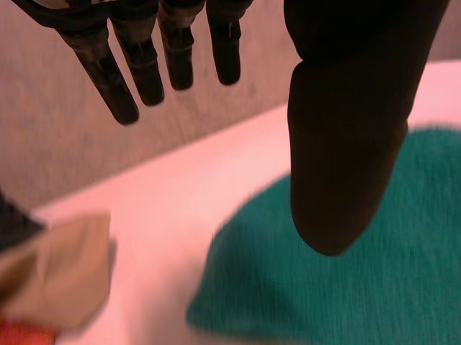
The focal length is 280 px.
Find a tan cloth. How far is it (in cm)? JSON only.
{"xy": [54, 270], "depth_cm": 23.7}
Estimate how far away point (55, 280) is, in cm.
23.4
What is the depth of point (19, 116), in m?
0.534
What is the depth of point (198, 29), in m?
0.643
